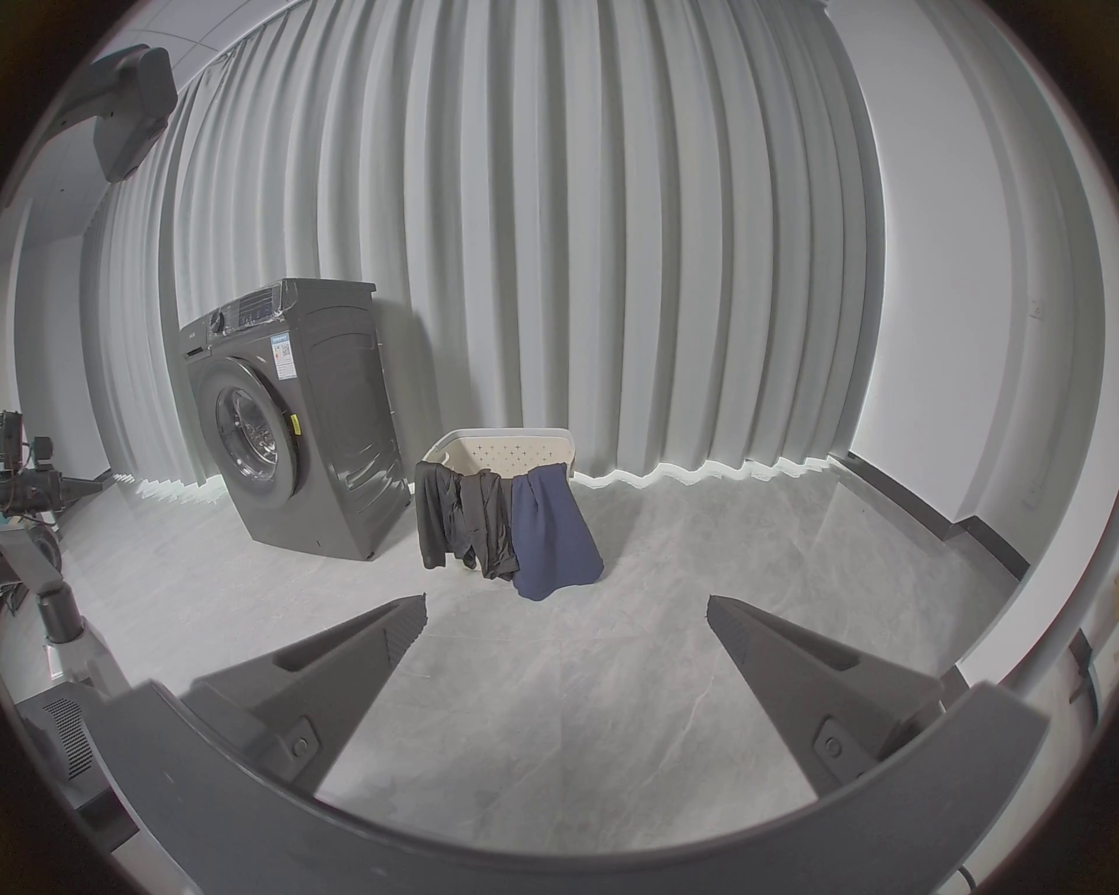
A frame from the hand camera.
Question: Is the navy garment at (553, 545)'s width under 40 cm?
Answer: yes

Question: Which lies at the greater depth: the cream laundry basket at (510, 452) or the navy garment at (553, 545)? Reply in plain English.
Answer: I'd go with the cream laundry basket.

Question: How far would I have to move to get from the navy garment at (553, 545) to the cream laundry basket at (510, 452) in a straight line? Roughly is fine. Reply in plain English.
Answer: Around 34 cm, point to point.

